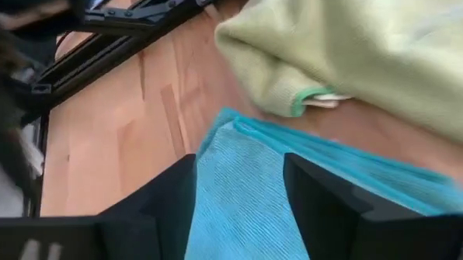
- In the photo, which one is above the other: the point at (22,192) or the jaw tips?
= the jaw tips
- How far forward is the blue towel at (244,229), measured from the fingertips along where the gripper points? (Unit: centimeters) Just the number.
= 5.5
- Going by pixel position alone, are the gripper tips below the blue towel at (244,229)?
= no
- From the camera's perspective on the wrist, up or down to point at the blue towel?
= down
